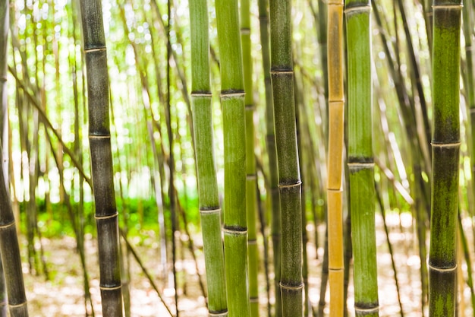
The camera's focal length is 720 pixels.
camera-to-bamboo ring joint at <442, 269> distance: 1.33m
lens-to-spot at pixel <225, 7> distance: 1.36m
the spot at pixel <449, 221> camera distance: 1.31m
estimated 3D distance, the spot at pixel <449, 221> to the bamboo ring joint at <442, 269>: 0.09m
distance from the spot at pixel <94, 126> to the spot at pixel <353, 102>: 0.51m
depth to the spot at pixel <353, 102>: 1.36m
the spot at pixel <94, 126> depth: 1.44m
